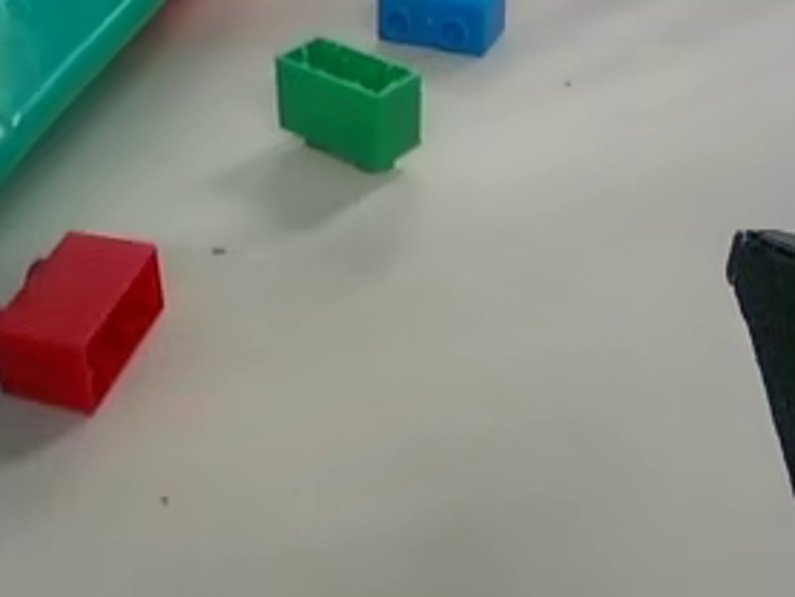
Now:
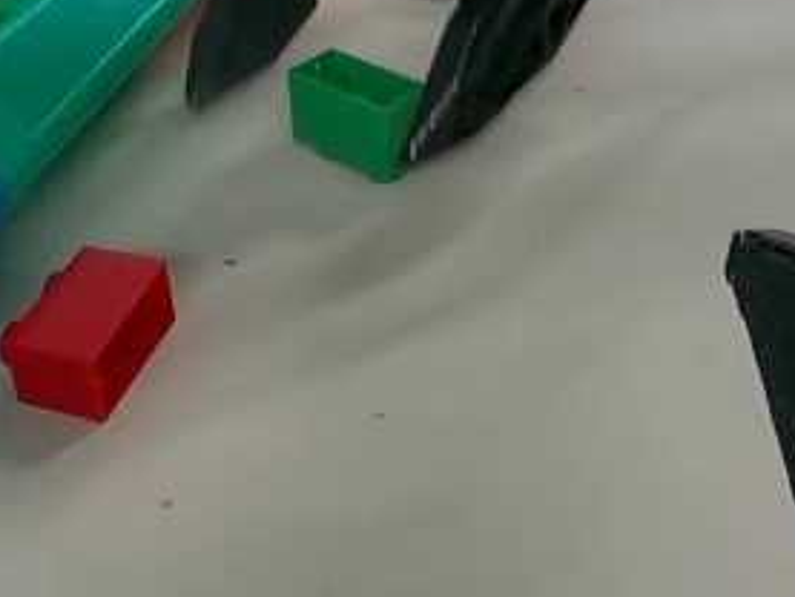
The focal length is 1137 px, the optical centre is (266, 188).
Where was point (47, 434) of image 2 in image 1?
[32, 427]
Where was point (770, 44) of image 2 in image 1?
[756, 40]
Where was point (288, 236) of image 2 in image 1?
[278, 226]
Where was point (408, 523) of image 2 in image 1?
[423, 516]
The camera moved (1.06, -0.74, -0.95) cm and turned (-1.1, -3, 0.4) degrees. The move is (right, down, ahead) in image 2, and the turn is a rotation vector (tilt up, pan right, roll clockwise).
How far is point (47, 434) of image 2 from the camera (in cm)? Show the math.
Match in image 1: (32, 427)
Lens distortion: small
With the camera's turn undone = (32, 427) rotated by (1.1, 3, -0.4) degrees = (96, 404)
Disparity in x = 96 − 47 = 49 px
Pixels from centre = 96 − 266 = -170 px
Depth = (focal length × move right − pixels from centre × move ahead) ÷ disparity = (1137 × 1.06 − (-170) × (-0.95)) ÷ 49 = (1205.22 − 161.5) ÷ 49 = 1043.72 ÷ 49 = 21.3 cm
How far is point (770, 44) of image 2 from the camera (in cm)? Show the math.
Match in image 1: (756, 40)
Lens distortion: small
With the camera's turn undone = (756, 40) rotated by (1.1, 3, -0.4) degrees = (829, 10)
Disparity in x = 829 − 770 = 59 px
Pixels from centre = 829 − 266 = 563 px
Depth = (focal length × move right − pixels from centre × move ahead) ÷ disparity = (1137 × 1.06 − 563 × (-0.95)) ÷ 59 = (1205.22 − (-534.85)) ÷ 59 = 1740.07 ÷ 59 = 29.5 cm
